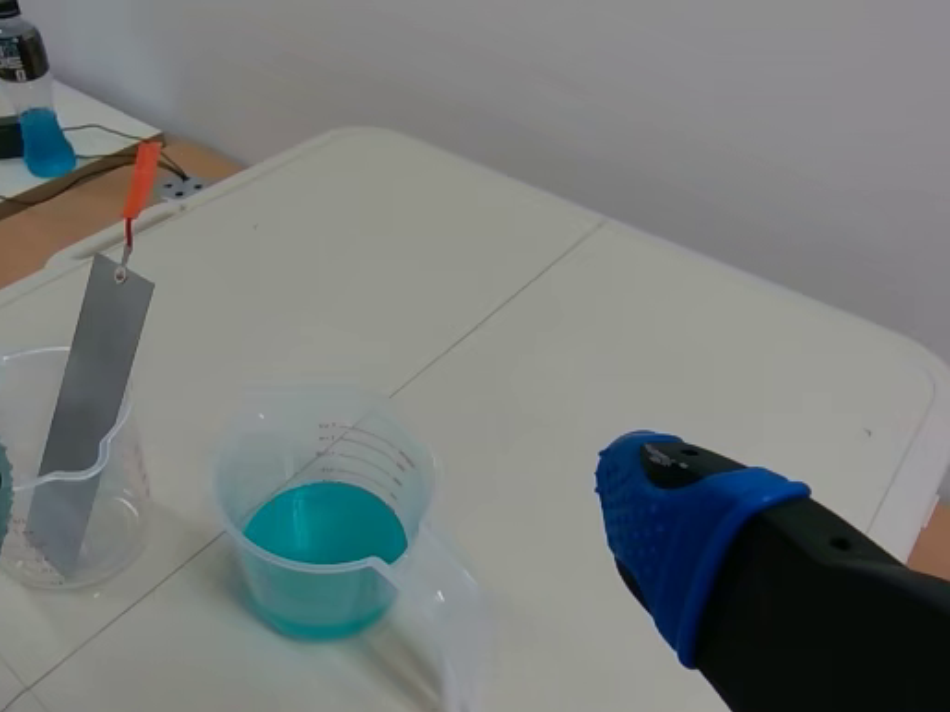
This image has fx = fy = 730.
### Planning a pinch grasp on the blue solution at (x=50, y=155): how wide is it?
approximately 6.0 cm

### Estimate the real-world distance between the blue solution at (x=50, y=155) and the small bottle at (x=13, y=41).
approximately 15.3 cm

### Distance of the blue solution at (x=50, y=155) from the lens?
approximately 99.3 cm

